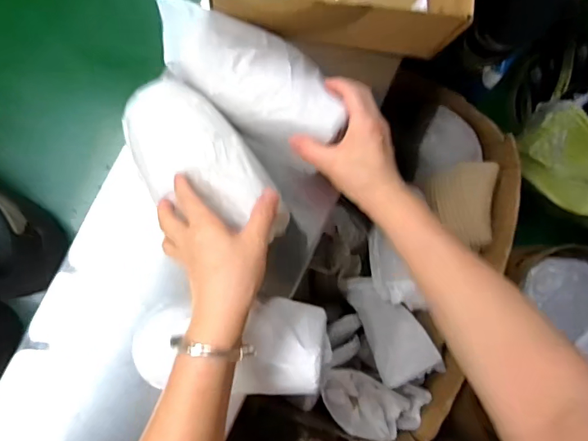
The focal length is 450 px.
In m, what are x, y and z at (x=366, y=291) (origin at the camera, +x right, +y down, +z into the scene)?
(0.117, 0.114, 0.715)

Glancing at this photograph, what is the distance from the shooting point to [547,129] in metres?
1.128

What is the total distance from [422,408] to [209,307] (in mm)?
608

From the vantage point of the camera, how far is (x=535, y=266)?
84.8 centimetres

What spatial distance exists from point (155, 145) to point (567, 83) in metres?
1.172

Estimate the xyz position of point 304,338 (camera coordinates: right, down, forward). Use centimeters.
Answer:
(1.0, 11.4, 43.1)

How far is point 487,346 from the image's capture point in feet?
1.096

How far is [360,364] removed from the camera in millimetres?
821

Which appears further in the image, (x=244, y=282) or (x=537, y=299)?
(x=537, y=299)

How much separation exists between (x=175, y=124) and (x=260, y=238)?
0.515 ft

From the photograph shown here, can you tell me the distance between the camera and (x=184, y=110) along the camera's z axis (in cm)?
44.0

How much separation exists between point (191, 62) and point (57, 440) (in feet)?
1.398

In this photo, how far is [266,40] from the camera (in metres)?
0.474

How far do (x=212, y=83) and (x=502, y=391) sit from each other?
0.379 m

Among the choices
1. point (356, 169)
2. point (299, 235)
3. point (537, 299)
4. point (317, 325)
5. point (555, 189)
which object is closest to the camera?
point (356, 169)

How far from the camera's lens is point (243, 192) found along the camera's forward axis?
1.362 feet

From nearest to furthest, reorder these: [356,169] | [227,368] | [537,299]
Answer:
[227,368] → [356,169] → [537,299]

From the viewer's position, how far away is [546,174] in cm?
116.2

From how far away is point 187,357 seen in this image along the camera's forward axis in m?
0.331

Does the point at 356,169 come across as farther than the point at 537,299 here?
No

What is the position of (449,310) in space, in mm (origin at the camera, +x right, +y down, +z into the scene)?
(125, 73, 357)

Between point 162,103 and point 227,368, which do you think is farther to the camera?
point 162,103

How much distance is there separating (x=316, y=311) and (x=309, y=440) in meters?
0.470
